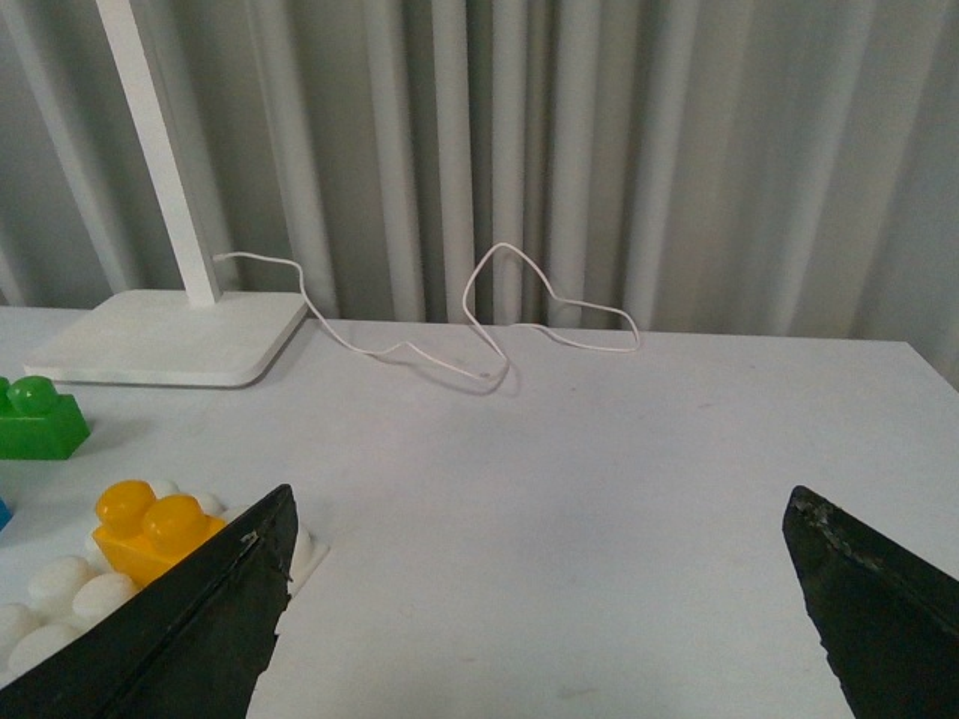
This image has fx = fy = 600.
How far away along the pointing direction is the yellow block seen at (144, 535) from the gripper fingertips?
129 millimeters

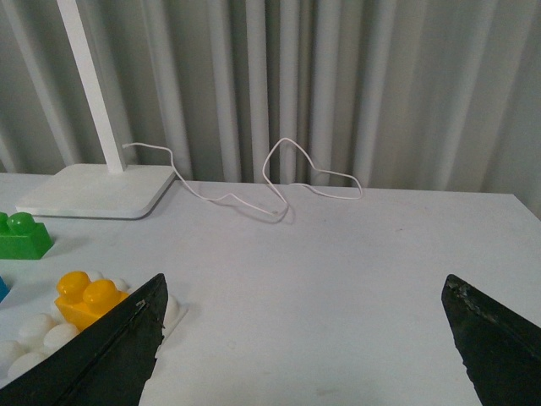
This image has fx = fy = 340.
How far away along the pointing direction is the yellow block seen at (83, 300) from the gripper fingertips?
130 millimeters

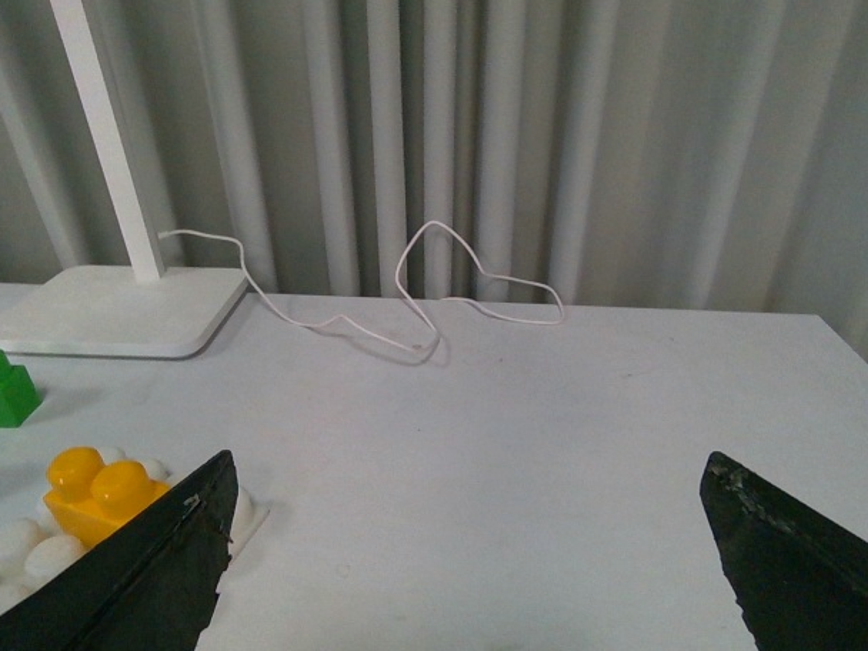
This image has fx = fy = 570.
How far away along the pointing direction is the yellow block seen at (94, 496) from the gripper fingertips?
123 millimeters

